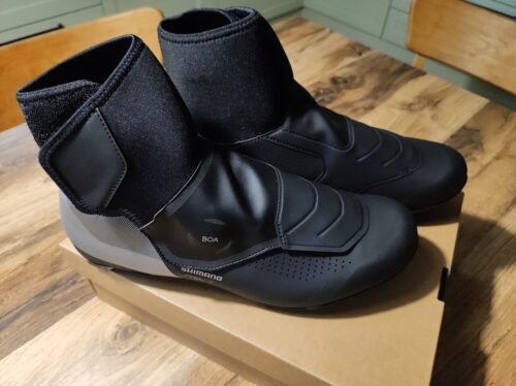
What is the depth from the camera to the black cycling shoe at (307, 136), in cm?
33.8
